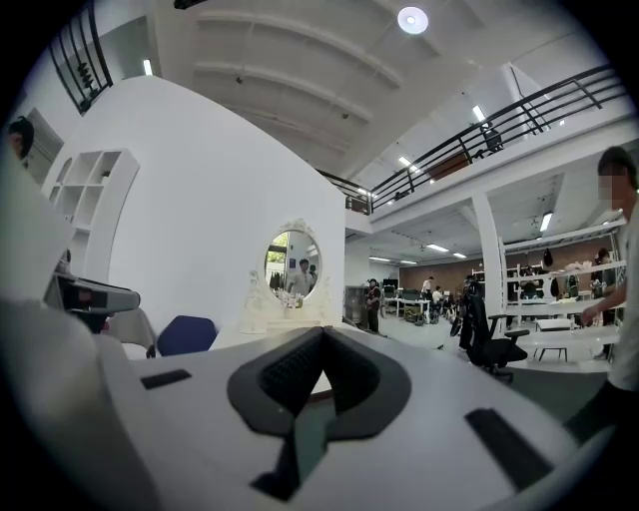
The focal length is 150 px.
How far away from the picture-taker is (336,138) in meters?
4.280

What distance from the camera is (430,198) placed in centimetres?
224.1

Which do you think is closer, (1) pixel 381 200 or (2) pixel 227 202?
(2) pixel 227 202

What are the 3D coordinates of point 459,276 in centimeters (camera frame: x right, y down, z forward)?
(531.1, 89.0, 468.4)

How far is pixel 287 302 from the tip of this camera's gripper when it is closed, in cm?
95.6

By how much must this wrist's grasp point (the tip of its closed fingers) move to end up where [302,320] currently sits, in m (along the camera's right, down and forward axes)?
(-0.145, 0.420, 0.907)

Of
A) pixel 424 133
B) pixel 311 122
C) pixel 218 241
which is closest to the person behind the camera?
pixel 218 241

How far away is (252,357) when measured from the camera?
0.208 feet

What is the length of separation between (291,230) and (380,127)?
4562 mm

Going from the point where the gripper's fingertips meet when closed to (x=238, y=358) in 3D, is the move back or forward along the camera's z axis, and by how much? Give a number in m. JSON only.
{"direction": "back", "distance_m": 0.045}

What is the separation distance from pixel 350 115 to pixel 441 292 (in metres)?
7.005

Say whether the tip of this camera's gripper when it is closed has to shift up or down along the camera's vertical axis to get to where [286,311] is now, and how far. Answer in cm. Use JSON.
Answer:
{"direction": "down", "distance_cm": 35.9}

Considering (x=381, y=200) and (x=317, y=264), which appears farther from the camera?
(x=381, y=200)

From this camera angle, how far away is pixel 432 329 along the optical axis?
3.698 metres

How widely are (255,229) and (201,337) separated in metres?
0.835

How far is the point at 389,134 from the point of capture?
10.769ft

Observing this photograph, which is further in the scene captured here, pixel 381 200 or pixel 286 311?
pixel 381 200

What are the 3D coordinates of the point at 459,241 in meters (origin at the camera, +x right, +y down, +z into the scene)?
(4.372, -0.422, 3.875)

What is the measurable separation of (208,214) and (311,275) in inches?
35.76

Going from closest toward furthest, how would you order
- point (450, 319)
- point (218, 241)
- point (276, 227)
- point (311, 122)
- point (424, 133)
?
point (218, 241), point (276, 227), point (424, 133), point (311, 122), point (450, 319)

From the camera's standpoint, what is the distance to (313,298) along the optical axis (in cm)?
115.0

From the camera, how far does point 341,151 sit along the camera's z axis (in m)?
4.826

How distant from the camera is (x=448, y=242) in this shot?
4.122 meters

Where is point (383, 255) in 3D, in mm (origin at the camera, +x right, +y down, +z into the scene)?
(2251, 68, 5404)

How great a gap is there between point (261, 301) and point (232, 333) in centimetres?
28.7

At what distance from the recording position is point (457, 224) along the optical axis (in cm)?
292.3

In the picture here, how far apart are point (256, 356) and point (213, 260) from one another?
1.099 metres
